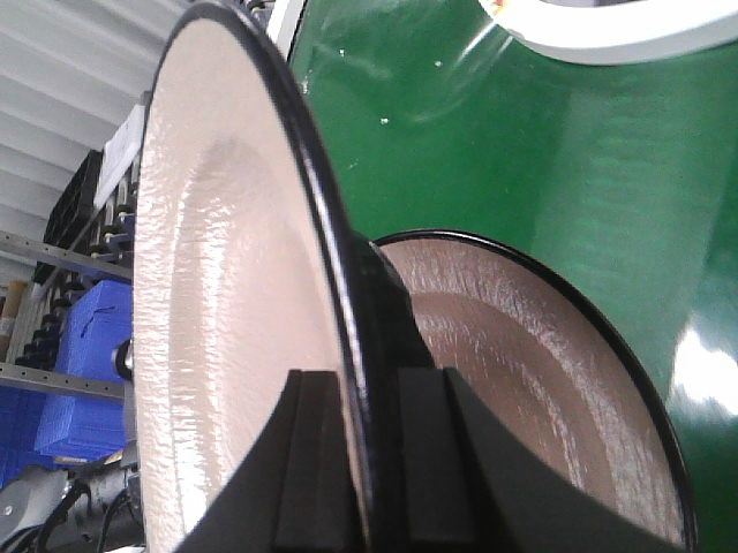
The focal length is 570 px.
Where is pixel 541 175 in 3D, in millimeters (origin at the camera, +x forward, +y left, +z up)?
(560, -168, 80)

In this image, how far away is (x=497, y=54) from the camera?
0.646m

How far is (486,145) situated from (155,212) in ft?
1.557

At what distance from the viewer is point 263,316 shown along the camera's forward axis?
205 millimetres

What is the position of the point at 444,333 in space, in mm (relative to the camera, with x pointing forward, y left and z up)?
(274, -36, -36)

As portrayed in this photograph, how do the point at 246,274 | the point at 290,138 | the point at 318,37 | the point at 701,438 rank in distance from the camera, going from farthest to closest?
the point at 318,37, the point at 701,438, the point at 246,274, the point at 290,138

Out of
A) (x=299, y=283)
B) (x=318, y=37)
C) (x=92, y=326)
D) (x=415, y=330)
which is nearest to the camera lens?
(x=415, y=330)

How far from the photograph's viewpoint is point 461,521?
7.4 centimetres

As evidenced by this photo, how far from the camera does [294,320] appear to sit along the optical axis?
18.2cm

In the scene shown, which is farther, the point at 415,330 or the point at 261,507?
the point at 415,330

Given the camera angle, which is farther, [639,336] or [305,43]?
[305,43]

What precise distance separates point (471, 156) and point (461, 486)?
616mm

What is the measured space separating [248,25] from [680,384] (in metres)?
0.385

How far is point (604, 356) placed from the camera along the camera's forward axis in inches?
8.45

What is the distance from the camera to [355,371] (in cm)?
9.2

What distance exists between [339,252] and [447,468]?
0.134ft

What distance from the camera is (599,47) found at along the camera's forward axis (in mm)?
499

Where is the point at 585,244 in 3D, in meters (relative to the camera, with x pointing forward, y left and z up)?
(0.493, -0.185, 0.011)

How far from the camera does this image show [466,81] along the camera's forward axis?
2.315ft

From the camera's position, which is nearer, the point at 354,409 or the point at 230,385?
the point at 354,409

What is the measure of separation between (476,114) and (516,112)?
6.7 centimetres

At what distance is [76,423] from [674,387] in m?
1.509

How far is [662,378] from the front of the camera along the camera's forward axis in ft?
1.334
